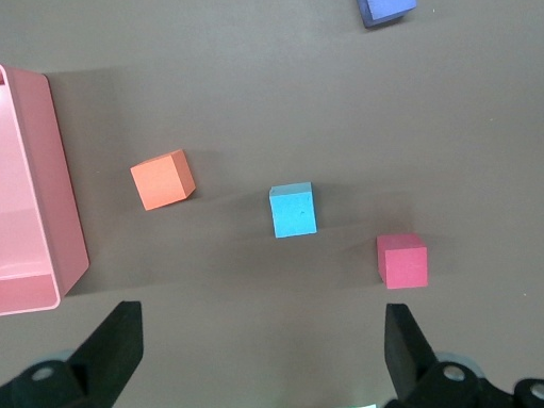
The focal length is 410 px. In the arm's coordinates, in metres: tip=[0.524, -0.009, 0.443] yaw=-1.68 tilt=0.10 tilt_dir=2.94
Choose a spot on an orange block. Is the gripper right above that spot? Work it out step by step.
Orange block: pixel (164, 181)
Where the gripper would land: (287, 142)
Offset right in the picture ~ -0.165 m
Offset up in the picture ~ -0.040 m
Picture right, in the arm's axes = (cos(yaw), sin(yaw)) = (cos(-1.68), sin(-1.68)) = (-0.109, -0.994)
Picture up, in the arm's axes = (-sin(yaw), cos(yaw)) = (0.994, -0.109)
Move = offset right * picture right + offset up * picture up = -0.165 * (-0.109, -0.994) + (-0.040) * (0.994, -0.109) = (-0.022, 0.168) m
New position = tip + move = (0.524, -0.009) + (-0.022, 0.168) = (0.502, 0.159) m
Distance to move = sqrt((-0.022)**2 + 0.168**2) = 0.169 m
Lined up (within 0.02 m)? 0.169 >= 0.02, so no
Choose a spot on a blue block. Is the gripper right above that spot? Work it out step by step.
Blue block: pixel (292, 202)
Where the gripper would land: (287, 142)
Offset right in the picture ~ 0.007 m
Offset up in the picture ~ -0.073 m
Picture right, in the arm's axes = (cos(yaw), sin(yaw)) = (cos(-1.68), sin(-1.68)) = (-0.109, -0.994)
Picture up, in the arm's axes = (-sin(yaw), cos(yaw)) = (0.994, -0.109)
Move = offset right * picture right + offset up * picture up = 0.007 * (-0.109, -0.994) + (-0.073) * (0.994, -0.109) = (-0.073, 0.001) m
New position = tip + move = (0.524, -0.009) + (-0.073, 0.001) = (0.451, -0.008) m
Distance to move = sqrt((-0.073)**2 + 0.001**2) = 0.073 m
Lined up (within 0.02 m)? 0.073 >= 0.02, so no
